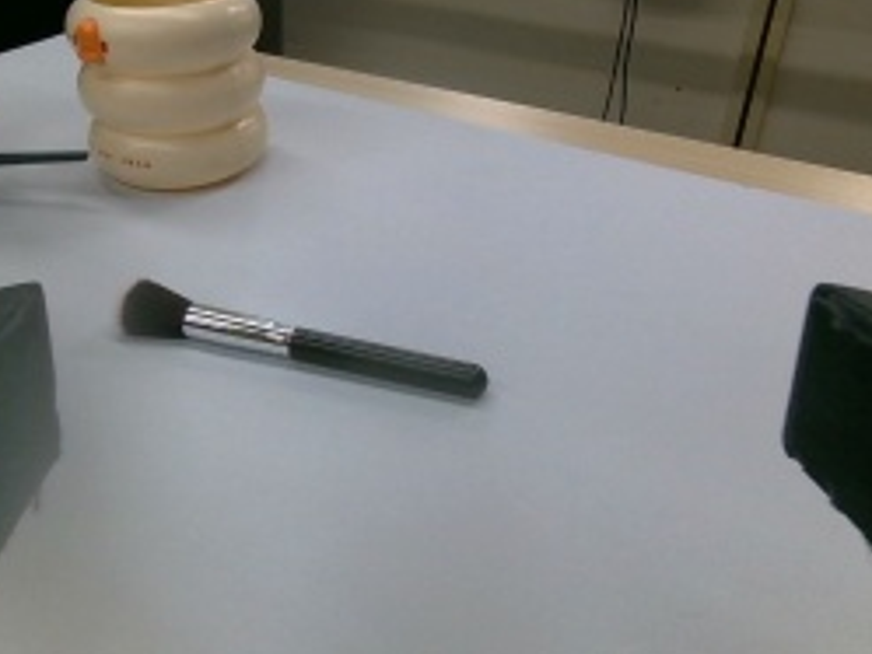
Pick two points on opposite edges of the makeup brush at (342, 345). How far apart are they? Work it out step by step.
Physical size: about 14.3 cm
Edge pixels: (123, 304), (484, 372)
Size in pixels = sqrt((484 - 123)^2 + (372 - 304)^2) = 367 px
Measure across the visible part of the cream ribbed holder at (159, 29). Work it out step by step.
Physical size: about 9.7 cm
Edge pixels: (78, 87), (263, 75)
Size in pixels = sqrt((263 - 78)^2 + (87 - 75)^2) = 185 px
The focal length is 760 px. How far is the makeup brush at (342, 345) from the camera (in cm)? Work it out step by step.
Depth = focal length * physical size / size in pixels = 760 * 14.3 / 367 = 29.6 cm
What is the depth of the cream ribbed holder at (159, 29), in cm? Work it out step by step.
Depth = focal length * physical size / size in pixels = 760 * 9.7 / 185 = 39.8 cm
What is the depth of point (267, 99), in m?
0.541
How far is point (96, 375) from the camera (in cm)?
28.7
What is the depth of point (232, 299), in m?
0.329
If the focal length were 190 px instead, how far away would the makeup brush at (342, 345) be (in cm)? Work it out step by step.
Depth = focal length * physical size / size in pixels = 190 * 14.3 / 367 = 7.4 cm
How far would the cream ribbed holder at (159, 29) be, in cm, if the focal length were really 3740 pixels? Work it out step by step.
Depth = focal length * physical size / size in pixels = 3740 * 9.7 / 185 = 196.1 cm
